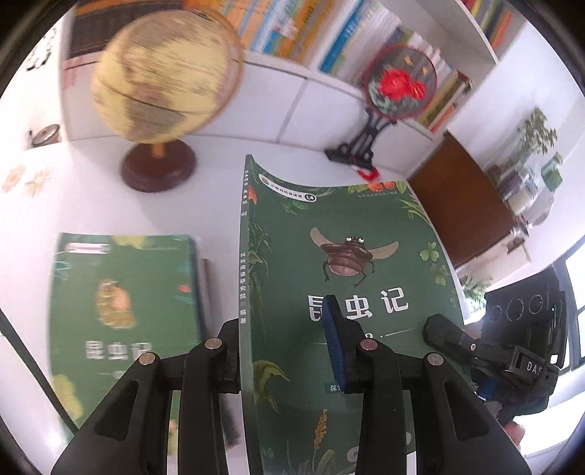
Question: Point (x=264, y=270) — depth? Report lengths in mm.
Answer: 128

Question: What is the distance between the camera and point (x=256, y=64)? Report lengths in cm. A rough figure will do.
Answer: 30

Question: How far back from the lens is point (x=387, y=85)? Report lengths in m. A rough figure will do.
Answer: 0.37

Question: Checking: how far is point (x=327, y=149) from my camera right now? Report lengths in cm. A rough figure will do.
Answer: 53

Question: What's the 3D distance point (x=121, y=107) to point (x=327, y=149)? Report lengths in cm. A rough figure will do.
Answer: 48

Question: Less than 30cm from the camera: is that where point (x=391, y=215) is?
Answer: Yes

